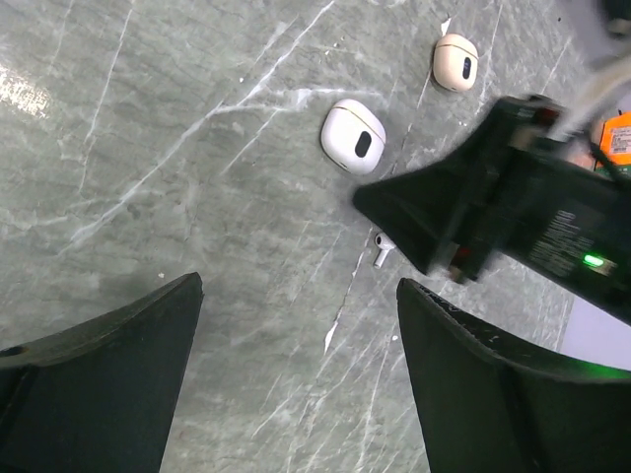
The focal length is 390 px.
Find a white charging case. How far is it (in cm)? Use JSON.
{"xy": [353, 137], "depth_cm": 26.9}
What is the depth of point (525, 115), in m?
0.169
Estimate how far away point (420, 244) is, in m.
0.233
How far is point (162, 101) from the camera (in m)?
0.207
